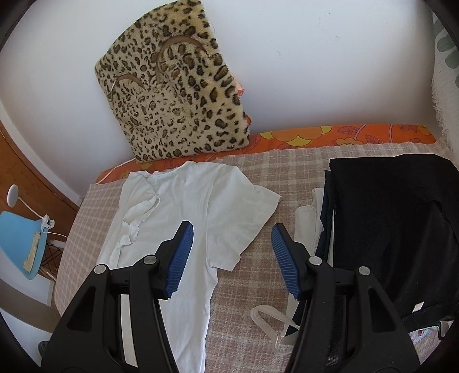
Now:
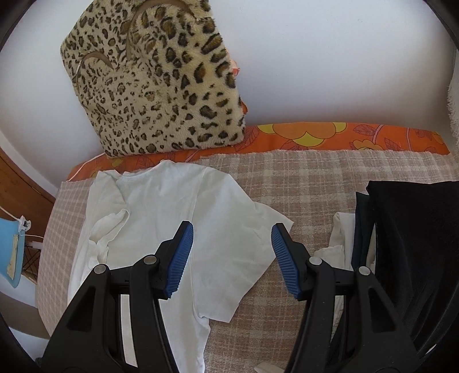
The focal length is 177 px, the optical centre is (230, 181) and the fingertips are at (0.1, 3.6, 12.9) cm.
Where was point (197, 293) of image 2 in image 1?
[209, 250]
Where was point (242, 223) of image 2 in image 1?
[244, 198]
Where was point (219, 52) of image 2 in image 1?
[226, 79]
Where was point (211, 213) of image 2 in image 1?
[223, 193]
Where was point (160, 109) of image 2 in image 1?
[185, 121]
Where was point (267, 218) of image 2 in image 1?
[263, 195]
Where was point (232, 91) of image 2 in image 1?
[238, 107]
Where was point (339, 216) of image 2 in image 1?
[314, 190]
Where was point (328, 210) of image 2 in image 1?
[310, 189]
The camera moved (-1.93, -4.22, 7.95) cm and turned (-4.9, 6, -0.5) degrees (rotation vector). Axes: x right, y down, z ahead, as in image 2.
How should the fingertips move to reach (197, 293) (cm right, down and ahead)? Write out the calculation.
Same point in image 1: (209, 250)
Lens distortion: too large to triangulate
Depth by eye: about 15.9 cm
Right of the camera: about -3.6 cm
Down from the camera: about 12.0 cm
From the fingertips = (right, down, depth) - fingertips = (-3.6, 12.0, 15.9) - (0.1, 3.6, 12.9) = (-3.7, 8.4, 3.0) cm
Between the fingers? no
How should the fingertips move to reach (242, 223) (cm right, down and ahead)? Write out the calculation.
Same point in image 1: (244, 198)
Lens distortion: small
Corrected for the turn = (244, 198) rotated by (4.9, -6, 0.5) degrees = (225, 183)
Shift in y = 183 - 223 = -40 px
Pixels from centre = 183 - 181 = 2 px
Depth = (focal length * move down - pixels from centre * move ahead) / shift = (177 * (-4.22) - 2 * 7.95) / (-40) = (-746.94 - 15.9) / (-40) = -762.84 / (-40) = 19.1 cm
Right of the camera = (x - centre x) * depth / focal length = (242 - 230) * 19.1 / 177 = 1.3 cm
Down from the camera = (y - centre y) * depth / focal length = (223 - 181) * 19.1 / 177 = 4.5 cm
From the fingertips = (right, down, depth) - fingertips = (1.3, 4.5, 19.1) - (0.1, 3.6, 12.9) = (1.2, 0.9, 6.2) cm
Between the fingers? no
